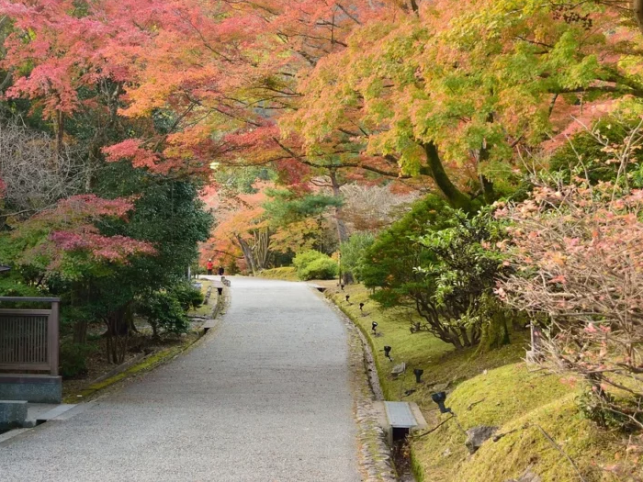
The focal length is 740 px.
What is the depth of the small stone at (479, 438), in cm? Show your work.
Endpoints: (469, 452), (497, 426)
Physical size: about 37.9 cm
Size in the image = sqrt((497 - 469)^2 + (452 - 426)^2) = 38 px
Distance from the camera = focal length * physical size / size in the image = 740 * 37.9 / 38 = 738.1 cm
